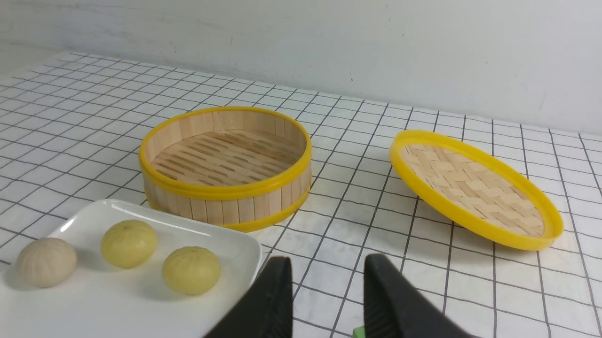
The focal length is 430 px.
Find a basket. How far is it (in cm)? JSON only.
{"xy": [224, 156], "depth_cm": 60.7}
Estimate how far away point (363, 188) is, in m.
0.596
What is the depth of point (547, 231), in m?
0.505
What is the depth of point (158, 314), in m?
0.403
